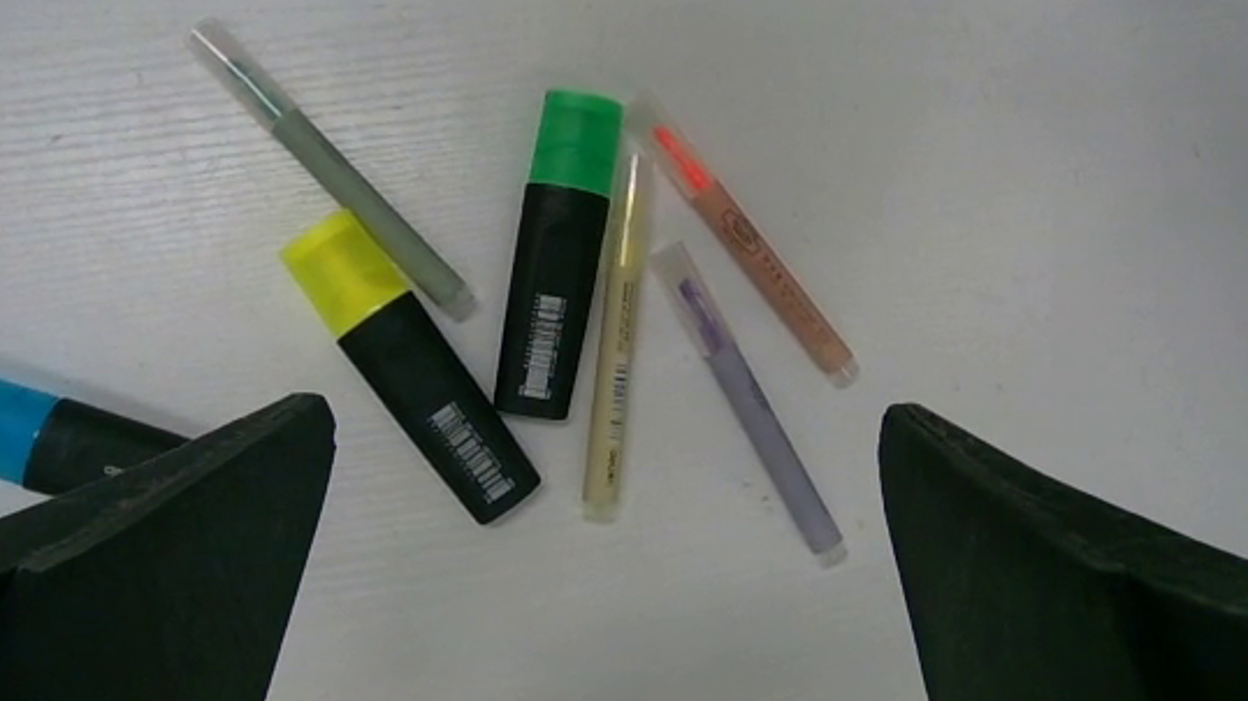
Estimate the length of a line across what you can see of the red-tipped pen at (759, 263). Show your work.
Real span ≈ 12.1 cm
Edges: (633, 103), (852, 380)
Span in pixels = √((852 - 633)² + (380 - 103)²) = 353 px
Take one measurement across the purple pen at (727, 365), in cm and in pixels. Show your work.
Real span ≈ 12.2 cm
Edges: (663, 248), (837, 563)
Span in pixels = √((837 - 663)² + (563 - 248)²) = 360 px
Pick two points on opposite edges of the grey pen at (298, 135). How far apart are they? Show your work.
Real span ≈ 12.4 cm
Edges: (196, 26), (469, 317)
Span in pixels = √((469 - 196)² + (317 - 26)²) = 399 px
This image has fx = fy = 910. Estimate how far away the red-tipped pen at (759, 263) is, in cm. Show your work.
Depth = focal length · real span / span in pixels = 910 · 12.1 / 353 = 31.2 cm
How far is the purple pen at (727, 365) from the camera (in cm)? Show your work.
Depth = focal length · real span / span in pixels = 910 · 12.2 / 360 = 30.8 cm
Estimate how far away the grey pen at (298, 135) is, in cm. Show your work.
Depth = focal length · real span / span in pixels = 910 · 12.4 / 399 = 28.3 cm
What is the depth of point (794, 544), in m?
0.305
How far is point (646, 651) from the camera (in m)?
0.293
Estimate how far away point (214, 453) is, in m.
0.114
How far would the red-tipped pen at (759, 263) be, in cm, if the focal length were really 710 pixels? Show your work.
Depth = focal length · real span / span in pixels = 710 · 12.1 / 353 = 24.3 cm
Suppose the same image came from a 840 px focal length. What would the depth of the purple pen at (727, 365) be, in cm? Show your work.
Depth = focal length · real span / span in pixels = 840 · 12.2 / 360 = 28.5 cm
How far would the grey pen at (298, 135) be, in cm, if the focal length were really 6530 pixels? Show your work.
Depth = focal length · real span / span in pixels = 6530 · 12.4 / 399 = 202.9 cm
